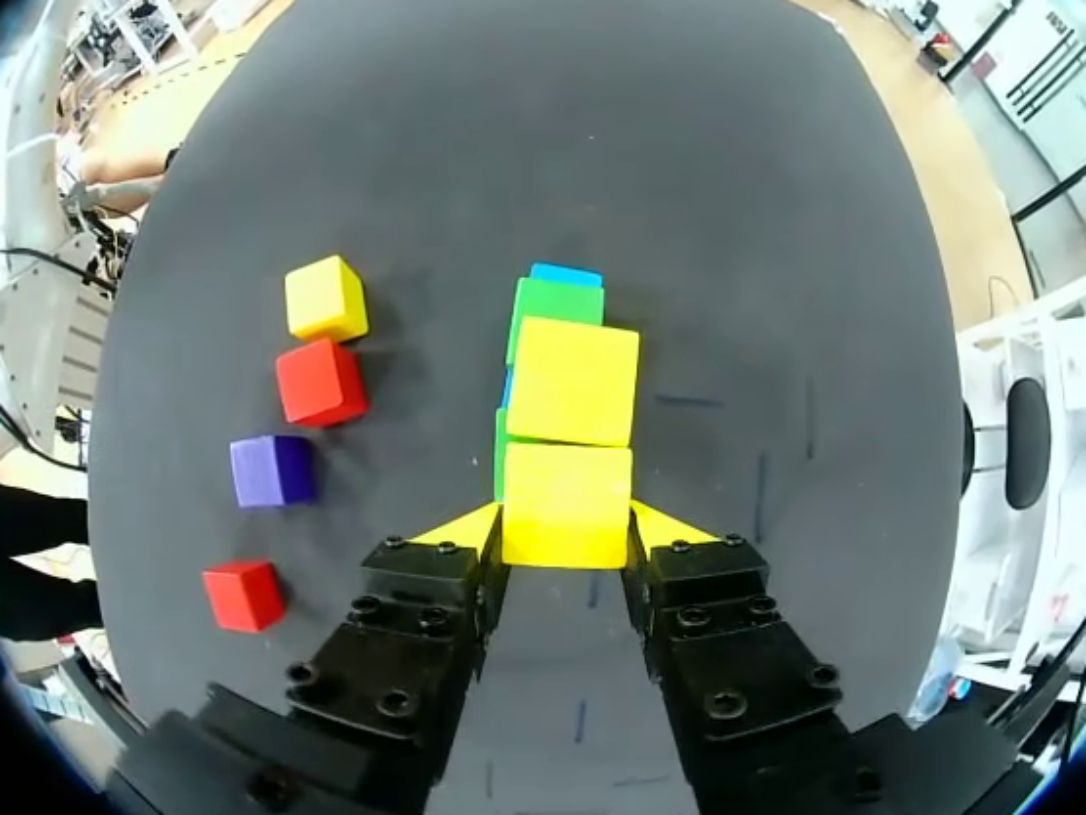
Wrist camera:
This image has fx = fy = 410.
**Checking: how far is the red cube at (321,380) from my camera right now?**
approximately 5.8 inches

**Determine whether the placed yellow cube at (573,395) is narrower than 2.1 inches. Reply YES or NO.**
YES

**Report the depth value at the purple cube at (274,468).**
approximately 5.3 inches

